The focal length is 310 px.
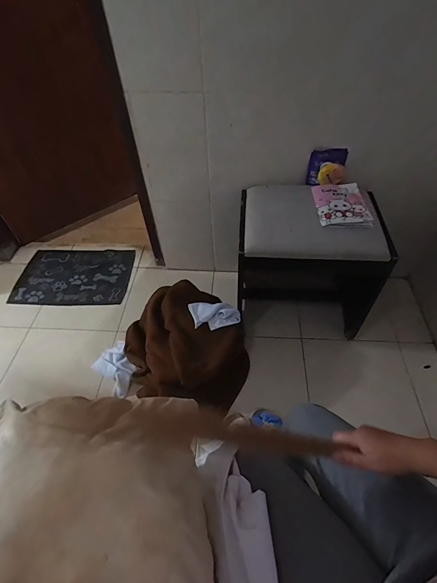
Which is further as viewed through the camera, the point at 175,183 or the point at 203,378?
the point at 175,183

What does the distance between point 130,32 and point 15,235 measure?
1.197 m

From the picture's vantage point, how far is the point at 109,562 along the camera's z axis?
35.3cm

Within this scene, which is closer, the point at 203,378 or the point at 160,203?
the point at 203,378

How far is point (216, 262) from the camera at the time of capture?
4.740ft

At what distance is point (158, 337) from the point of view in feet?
3.645

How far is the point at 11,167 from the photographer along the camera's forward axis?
4.859ft

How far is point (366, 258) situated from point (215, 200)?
0.602 m

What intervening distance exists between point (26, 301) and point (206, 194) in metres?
0.972

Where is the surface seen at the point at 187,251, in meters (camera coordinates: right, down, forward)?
(-0.146, -0.187, 1.447)

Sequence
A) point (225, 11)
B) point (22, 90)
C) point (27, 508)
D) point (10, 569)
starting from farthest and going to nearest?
point (22, 90)
point (225, 11)
point (27, 508)
point (10, 569)

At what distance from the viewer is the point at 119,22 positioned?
84.3cm

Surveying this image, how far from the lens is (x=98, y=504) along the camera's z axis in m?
0.382

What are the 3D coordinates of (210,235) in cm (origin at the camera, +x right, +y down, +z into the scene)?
(-3.4, -24.5, 135.3)

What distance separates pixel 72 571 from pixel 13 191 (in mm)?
1661

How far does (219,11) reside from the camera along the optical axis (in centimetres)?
81.8

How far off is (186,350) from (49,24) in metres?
1.367

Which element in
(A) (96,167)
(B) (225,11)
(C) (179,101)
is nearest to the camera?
(B) (225,11)

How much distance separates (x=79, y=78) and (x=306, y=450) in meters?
1.658

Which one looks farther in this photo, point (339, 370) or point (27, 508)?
point (339, 370)

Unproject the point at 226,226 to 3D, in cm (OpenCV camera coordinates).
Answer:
(3.4, -27.0, 128.5)

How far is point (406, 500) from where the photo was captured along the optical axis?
48.0 cm

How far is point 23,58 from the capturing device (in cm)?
128.4
